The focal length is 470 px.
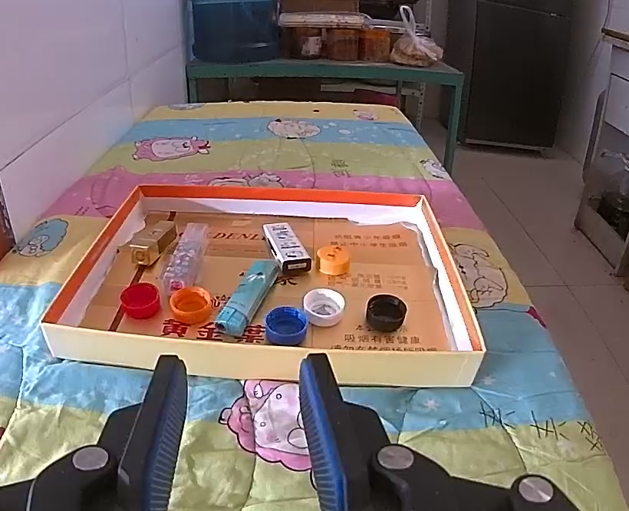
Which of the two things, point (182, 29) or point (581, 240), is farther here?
point (581, 240)

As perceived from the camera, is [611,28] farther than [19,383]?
Yes

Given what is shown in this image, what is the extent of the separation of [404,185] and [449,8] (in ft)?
6.993

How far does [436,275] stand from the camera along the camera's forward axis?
0.402 meters

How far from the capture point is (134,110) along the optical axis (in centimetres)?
81.2

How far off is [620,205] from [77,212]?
168.0 cm

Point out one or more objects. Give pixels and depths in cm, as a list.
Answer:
- dark fridge (512,10): 195.1 cm
- colourful cartoon quilt (268,486): 23.4 cm

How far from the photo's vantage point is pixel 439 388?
30.3 cm

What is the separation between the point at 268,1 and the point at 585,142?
1.871 m

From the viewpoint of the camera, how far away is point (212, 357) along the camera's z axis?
0.936ft

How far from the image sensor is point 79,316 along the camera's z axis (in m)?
0.331

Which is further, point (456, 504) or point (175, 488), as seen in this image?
point (175, 488)

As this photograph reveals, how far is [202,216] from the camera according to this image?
475 millimetres

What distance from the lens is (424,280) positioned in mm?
398

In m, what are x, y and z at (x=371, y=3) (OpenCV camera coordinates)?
(0.330, -1.283, 2.165)

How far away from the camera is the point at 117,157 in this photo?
24.53 inches

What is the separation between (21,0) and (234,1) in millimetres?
930

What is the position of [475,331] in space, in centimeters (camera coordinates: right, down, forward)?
(11.1, 5.2, 30.7)
